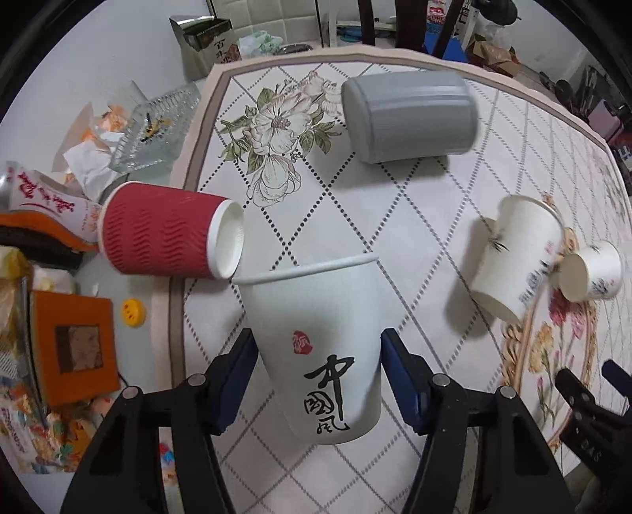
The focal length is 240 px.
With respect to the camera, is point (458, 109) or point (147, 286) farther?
point (147, 286)

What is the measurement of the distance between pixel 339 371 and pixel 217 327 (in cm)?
14.9

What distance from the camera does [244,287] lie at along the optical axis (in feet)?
0.290

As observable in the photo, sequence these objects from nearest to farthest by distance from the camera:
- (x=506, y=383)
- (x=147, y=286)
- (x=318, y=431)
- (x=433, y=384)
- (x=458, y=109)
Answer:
(x=433, y=384) < (x=318, y=431) < (x=458, y=109) < (x=506, y=383) < (x=147, y=286)

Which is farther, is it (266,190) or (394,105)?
(266,190)

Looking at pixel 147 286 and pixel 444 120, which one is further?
pixel 147 286

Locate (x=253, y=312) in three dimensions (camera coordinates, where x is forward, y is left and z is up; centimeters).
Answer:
(9.0, 2.5, -1.7)

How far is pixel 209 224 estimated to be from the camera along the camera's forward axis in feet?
0.493

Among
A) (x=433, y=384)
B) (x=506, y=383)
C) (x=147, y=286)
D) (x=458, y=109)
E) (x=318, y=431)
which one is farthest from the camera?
(x=147, y=286)

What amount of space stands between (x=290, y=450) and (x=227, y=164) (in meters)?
0.289

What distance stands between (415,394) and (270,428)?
172 millimetres

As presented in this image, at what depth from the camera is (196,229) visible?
0.486 ft

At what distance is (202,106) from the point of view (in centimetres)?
24.7

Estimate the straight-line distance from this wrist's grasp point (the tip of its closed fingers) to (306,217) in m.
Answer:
0.112

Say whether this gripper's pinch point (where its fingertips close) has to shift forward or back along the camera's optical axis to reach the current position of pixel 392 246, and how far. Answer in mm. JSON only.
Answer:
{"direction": "forward", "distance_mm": 68}

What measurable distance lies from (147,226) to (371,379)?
0.565ft

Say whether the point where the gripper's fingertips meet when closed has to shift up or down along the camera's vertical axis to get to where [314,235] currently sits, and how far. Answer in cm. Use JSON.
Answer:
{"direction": "up", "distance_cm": 6.3}

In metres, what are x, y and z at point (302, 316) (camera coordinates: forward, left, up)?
(0.085, 0.005, -0.017)

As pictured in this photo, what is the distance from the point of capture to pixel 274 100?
23.8 cm

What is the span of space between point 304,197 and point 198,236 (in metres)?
0.102

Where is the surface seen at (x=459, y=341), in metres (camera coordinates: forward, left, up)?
(0.180, -0.123, -0.064)

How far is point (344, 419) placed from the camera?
0.093m

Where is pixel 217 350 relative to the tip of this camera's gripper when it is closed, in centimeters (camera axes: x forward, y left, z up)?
(6.6, 9.0, -4.0)

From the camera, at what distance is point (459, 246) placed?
193mm

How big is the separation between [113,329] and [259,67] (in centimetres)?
40.5

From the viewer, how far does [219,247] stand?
16.5 centimetres

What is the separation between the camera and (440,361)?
17.9 centimetres
